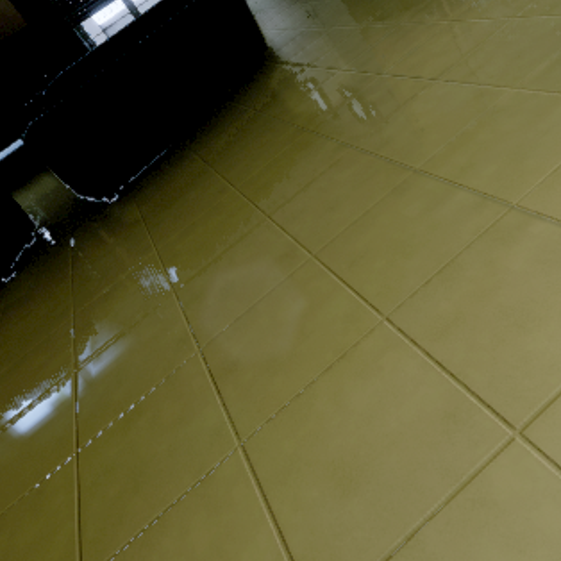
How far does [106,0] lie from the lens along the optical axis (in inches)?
338

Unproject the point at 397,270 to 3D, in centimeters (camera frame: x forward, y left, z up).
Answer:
(171, -35, 4)

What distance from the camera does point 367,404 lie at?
1432mm

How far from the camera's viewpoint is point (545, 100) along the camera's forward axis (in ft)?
6.18

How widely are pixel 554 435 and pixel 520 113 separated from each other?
1218mm

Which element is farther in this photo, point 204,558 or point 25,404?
point 25,404

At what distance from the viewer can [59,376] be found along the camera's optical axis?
2.47 meters

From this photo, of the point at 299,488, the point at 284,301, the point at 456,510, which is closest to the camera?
the point at 456,510

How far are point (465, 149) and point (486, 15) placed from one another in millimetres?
1222

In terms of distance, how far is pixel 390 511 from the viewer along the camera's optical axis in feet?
3.99

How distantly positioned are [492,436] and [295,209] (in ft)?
4.43

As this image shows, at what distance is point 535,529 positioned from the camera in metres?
1.04

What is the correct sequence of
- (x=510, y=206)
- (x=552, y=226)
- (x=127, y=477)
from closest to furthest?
1. (x=552, y=226)
2. (x=510, y=206)
3. (x=127, y=477)

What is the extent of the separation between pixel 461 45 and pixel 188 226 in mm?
1616

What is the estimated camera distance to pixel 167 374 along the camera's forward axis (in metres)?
2.02

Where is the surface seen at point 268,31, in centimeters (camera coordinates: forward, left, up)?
(555, 12, 259)

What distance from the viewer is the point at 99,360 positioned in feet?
7.81

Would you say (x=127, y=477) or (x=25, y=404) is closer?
(x=127, y=477)

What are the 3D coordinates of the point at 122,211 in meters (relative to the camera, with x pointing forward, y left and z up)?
(3.70, 1.02, 0.47)

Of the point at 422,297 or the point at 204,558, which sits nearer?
the point at 204,558

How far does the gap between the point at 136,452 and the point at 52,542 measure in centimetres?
30

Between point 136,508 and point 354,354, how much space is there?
0.70m

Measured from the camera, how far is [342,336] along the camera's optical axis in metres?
1.65
